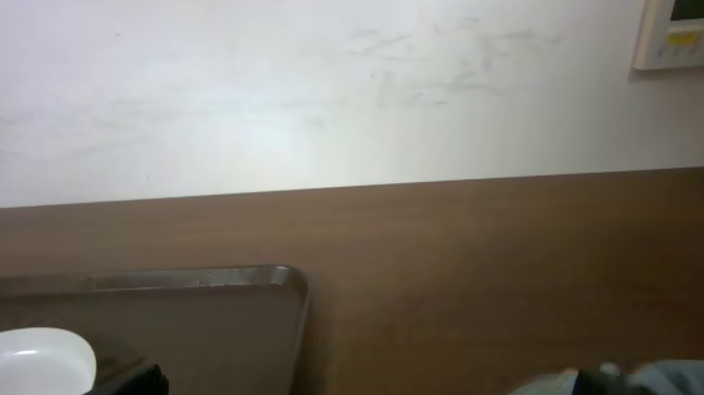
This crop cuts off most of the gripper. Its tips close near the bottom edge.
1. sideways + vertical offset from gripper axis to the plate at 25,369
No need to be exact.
left 28 cm / down 17 cm
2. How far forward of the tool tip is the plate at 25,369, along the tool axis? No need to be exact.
roughly 19 cm
